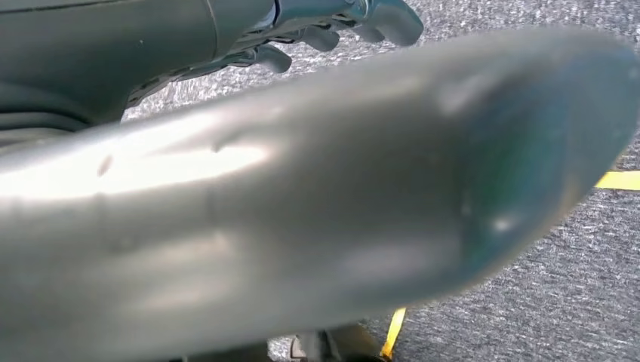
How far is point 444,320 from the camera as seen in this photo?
38.5 cm

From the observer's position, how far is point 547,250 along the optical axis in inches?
13.51

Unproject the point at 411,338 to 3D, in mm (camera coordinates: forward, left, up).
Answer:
(400, -113, -192)

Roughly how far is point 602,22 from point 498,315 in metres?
0.332

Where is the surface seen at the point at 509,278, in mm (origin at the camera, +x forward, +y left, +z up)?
(358, -208, -105)

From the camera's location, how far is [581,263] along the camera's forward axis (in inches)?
12.93

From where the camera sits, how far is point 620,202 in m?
0.319

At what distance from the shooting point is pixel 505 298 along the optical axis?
0.357 meters

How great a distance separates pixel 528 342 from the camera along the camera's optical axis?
1.125 feet

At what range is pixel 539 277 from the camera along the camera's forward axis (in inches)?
13.56

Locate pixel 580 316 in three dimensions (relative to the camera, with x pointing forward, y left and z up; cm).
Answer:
(32.5, -26.1, -13.4)

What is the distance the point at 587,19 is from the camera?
1.142 ft

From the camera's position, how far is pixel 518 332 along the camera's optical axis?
1.142 ft
